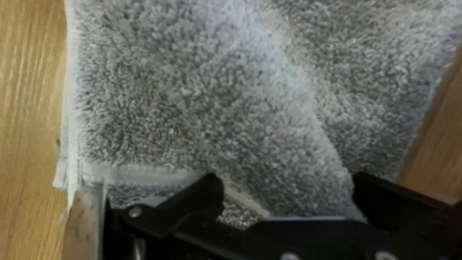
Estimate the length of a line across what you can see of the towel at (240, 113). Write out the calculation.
Physical size ≈ 17.5 cm
Endpoints: (63, 113), (424, 113)
Size in pixels = 424 - 63 = 361 px
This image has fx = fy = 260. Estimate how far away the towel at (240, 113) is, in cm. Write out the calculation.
Depth = focal length * physical size / size in pixels = 260 * 17.5 / 361 = 12.6 cm
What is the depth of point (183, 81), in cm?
11.9
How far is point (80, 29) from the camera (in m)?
0.119
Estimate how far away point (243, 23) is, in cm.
11.3
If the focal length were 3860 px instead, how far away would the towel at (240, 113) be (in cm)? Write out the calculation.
Depth = focal length * physical size / size in pixels = 3860 * 17.5 / 361 = 187.1 cm
